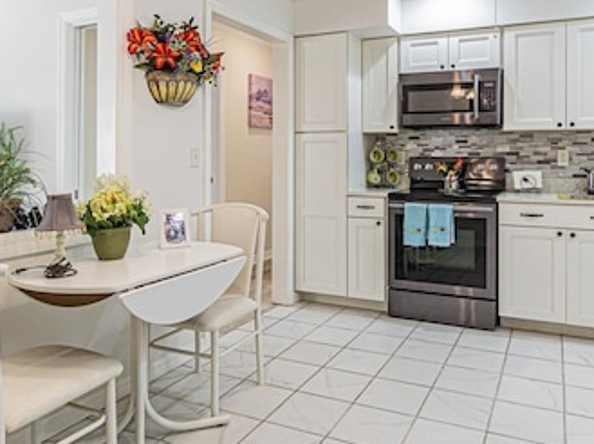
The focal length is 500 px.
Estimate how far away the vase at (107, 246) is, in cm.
200.4
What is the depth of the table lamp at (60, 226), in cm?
179.7
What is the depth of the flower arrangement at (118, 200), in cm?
197.6
